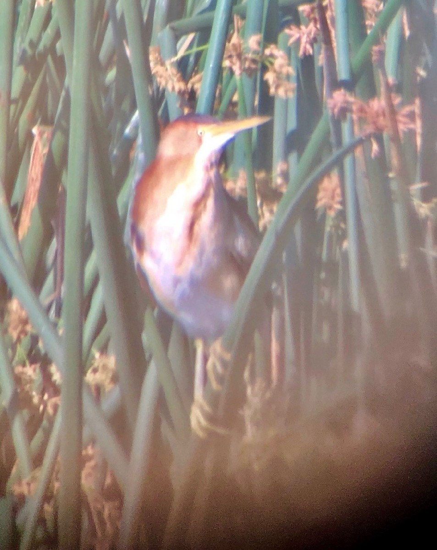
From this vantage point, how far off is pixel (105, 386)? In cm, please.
Roughly 52.8 cm.
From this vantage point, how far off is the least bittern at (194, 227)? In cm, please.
Roughly 51.3 cm.
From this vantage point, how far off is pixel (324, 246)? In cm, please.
Roughly 51.9 cm.
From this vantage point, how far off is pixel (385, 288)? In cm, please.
Roughly 53.0 cm.
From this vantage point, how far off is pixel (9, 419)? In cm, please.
Roughly 54.3 cm.
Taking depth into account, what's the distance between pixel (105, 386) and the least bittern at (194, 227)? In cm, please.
About 13.3 cm.
